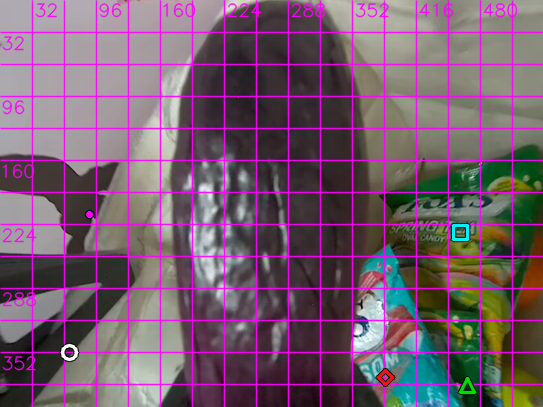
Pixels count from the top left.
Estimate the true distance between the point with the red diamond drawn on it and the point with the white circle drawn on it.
around 15.9 centimeters
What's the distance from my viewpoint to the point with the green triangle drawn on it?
around 21.8 centimeters
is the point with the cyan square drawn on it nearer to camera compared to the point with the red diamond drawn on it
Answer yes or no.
no
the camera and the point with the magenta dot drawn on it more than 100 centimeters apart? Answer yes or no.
no
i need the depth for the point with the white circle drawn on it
around 18.1 centimeters
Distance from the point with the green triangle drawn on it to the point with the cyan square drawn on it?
around 8.7 centimeters
